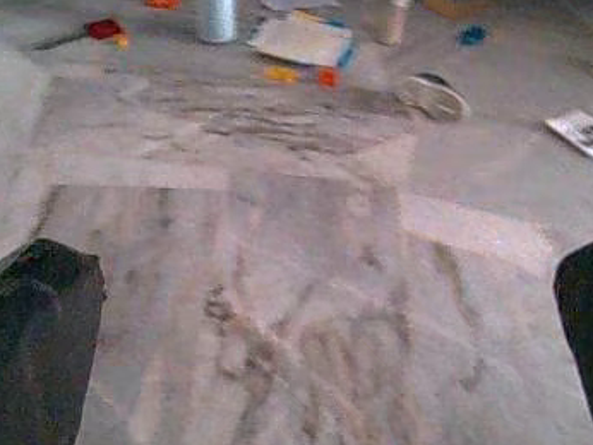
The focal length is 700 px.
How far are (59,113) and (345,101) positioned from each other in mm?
562

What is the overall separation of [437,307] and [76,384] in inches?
39.85

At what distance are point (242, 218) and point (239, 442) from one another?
39.7 cm

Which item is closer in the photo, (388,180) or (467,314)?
(467,314)

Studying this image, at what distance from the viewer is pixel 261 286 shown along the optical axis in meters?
1.06

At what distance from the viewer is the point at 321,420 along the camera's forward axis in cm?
91.6

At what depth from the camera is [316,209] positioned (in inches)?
46.82

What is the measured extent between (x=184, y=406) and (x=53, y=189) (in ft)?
1.55

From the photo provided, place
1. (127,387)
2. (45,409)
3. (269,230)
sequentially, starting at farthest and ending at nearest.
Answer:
(269,230) > (127,387) > (45,409)

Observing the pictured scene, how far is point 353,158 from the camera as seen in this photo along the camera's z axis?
50.99 inches

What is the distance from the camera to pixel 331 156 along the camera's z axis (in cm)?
129.3

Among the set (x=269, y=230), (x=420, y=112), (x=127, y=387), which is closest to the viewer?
(x=127, y=387)

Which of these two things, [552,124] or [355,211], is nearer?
[355,211]

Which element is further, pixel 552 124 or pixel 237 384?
pixel 552 124

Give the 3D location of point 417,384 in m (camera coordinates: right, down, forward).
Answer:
(0.168, 0.225, 0.967)

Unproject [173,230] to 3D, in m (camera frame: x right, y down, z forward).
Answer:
(-0.198, 0.013, 1.124)

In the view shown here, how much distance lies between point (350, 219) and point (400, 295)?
0.560 feet

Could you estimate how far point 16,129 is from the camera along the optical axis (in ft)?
4.13

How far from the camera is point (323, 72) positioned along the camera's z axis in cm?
148.5

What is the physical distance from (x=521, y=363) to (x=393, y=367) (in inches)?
7.51

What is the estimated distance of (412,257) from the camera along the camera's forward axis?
113.5 cm

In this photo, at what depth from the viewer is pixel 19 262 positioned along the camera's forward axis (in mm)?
86

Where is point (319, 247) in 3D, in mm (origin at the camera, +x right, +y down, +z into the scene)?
(38, 41, 1129)
